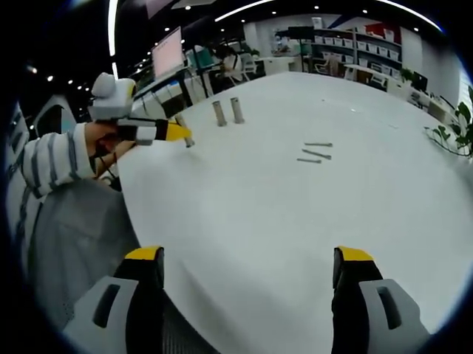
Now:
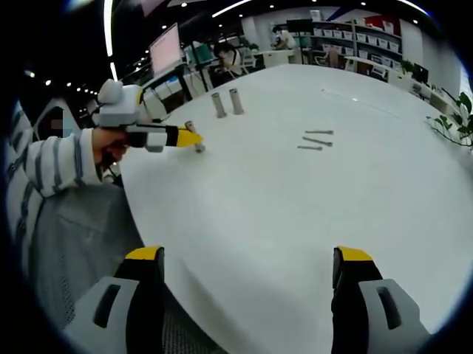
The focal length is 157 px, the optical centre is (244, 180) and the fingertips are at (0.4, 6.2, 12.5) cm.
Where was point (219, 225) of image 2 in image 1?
[217, 231]
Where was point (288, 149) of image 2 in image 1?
[287, 160]
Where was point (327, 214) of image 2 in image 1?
[325, 224]
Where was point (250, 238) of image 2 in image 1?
[249, 246]
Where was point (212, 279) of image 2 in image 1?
[211, 283]
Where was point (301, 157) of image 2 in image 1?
[300, 169]
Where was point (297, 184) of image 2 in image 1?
[296, 195]
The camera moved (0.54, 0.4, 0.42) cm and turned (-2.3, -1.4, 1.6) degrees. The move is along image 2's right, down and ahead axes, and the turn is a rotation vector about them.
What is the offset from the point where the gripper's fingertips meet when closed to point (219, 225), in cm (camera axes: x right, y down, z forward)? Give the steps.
Match in image 1: (217, 231)
Lens distortion: small
With the camera's turn undone = (217, 231) rotated by (2.3, 1.4, -1.6) degrees = (223, 225)
Disparity in x = 223 - 219 = 4 px, too small to triangulate
Depth by eye: about 17.4 cm
Right of the camera: about -2.9 cm
Down from the camera: about 5.2 cm
Offset = (right, down, depth) - fingertips = (-2.9, 5.2, 17.4) - (0.4, 6.2, 12.5) = (-3.3, -1.0, 4.9) cm
If I closed now, would that point be between the fingertips? no
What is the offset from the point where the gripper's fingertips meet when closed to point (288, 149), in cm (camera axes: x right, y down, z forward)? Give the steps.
Match in image 1: (287, 160)
Lens distortion: small
With the camera's turn undone = (287, 160) rotated by (2.3, 1.4, -1.6) degrees = (291, 152)
Disparity in x = 291 - 288 = 3 px, too small to triangulate
Depth by eye: about 23.4 cm
Right of the camera: about 6.9 cm
Down from the camera: about -4.9 cm
Offset = (right, down, depth) - fingertips = (6.9, -4.9, 23.4) - (0.4, 6.2, 12.5) = (6.5, -11.1, 10.9) cm
If I closed now, would that point be between the fingertips? no
